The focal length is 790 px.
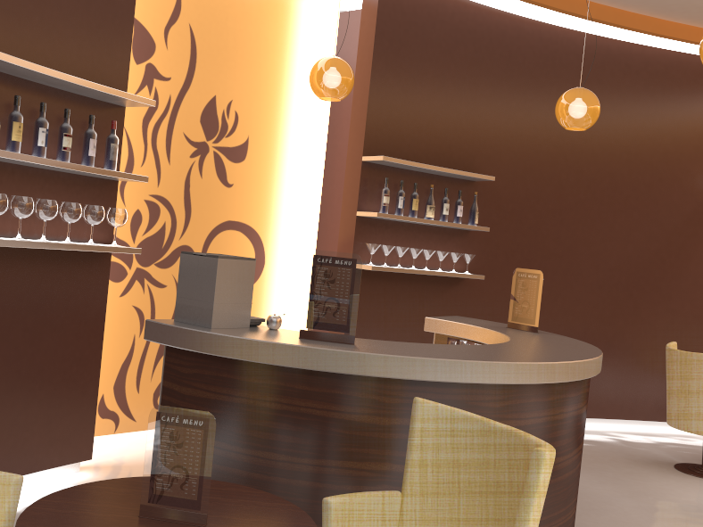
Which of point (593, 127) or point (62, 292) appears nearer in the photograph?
point (62, 292)

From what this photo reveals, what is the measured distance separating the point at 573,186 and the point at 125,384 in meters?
4.50

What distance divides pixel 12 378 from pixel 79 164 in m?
1.24

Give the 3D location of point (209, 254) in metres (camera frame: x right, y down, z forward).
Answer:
(-0.67, -0.04, 3.71)

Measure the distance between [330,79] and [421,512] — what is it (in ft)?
10.1

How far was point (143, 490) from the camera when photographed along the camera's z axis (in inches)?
93.2

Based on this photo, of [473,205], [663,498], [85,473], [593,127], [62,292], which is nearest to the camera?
[62,292]

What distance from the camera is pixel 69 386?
4.58 m

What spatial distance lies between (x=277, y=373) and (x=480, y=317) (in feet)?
13.4

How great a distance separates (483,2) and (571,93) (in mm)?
2241

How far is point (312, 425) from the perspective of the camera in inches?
136

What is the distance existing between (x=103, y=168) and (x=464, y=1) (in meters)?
3.92

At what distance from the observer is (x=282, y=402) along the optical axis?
3465mm

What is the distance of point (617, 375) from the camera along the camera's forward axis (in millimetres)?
7886

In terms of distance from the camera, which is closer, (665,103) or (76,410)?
(76,410)

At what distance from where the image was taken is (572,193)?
7.61 m

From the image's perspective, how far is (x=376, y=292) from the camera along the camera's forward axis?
6.59 m

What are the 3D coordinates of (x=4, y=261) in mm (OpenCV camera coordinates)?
(-1808, -9, 4103)

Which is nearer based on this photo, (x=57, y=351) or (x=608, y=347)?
(x=57, y=351)

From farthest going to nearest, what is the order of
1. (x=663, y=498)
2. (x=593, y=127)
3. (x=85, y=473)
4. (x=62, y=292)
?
(x=593, y=127)
(x=663, y=498)
(x=85, y=473)
(x=62, y=292)

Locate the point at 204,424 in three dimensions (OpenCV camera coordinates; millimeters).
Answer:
(-436, 476, 2343)

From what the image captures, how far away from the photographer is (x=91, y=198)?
4585 mm

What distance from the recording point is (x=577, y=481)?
4286mm
